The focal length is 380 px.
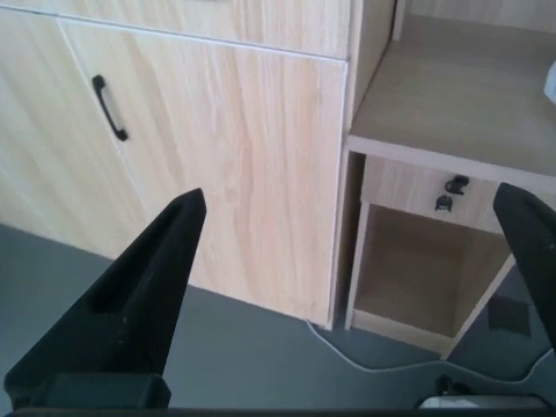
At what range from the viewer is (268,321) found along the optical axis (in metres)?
1.062

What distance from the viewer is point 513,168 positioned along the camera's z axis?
47.4cm

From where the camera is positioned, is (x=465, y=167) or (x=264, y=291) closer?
(x=465, y=167)

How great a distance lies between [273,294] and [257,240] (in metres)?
0.207

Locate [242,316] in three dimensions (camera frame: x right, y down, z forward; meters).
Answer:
(-0.096, 0.307, 1.076)

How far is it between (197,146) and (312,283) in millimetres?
391

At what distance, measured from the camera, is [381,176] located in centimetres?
57.7

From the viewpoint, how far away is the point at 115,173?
798mm

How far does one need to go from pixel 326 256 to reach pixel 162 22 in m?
0.483

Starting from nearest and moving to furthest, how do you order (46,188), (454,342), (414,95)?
(414,95)
(454,342)
(46,188)

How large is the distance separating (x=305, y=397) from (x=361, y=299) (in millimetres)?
280

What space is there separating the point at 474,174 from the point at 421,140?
0.281 ft

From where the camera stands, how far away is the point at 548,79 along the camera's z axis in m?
0.542

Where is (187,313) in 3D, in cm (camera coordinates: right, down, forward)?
(-25.3, 29.8, 109.2)

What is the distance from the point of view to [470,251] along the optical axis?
90.6cm

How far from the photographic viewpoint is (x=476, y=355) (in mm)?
951

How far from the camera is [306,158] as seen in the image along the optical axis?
589 mm

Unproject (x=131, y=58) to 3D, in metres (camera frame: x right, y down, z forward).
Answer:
(-0.210, -0.217, 0.575)

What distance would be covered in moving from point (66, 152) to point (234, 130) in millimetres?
418

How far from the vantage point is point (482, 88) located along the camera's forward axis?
592 millimetres

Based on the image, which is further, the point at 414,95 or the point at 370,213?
the point at 370,213

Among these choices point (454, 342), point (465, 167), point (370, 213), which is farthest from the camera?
point (454, 342)

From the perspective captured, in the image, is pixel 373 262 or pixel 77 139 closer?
pixel 77 139
